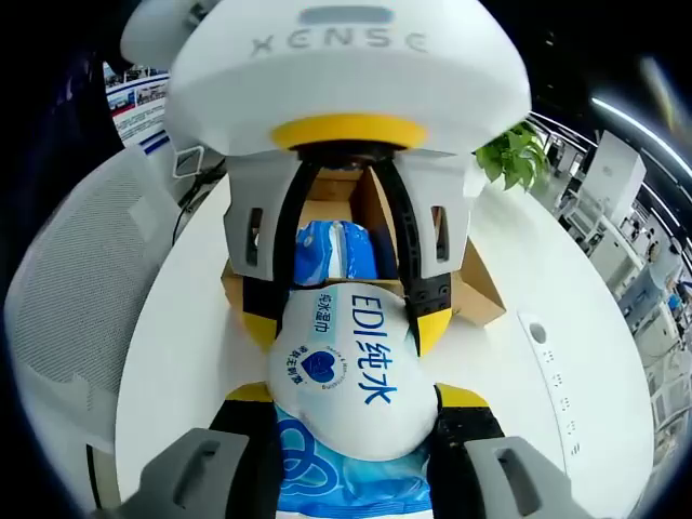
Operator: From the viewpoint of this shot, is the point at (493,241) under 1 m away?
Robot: yes
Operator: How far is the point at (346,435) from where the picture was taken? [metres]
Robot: Looks like 0.066 m.
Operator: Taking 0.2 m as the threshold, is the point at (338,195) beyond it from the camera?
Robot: yes
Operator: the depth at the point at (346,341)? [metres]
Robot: I'd estimate 0.101 m.
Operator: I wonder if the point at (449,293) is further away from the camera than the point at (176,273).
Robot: no
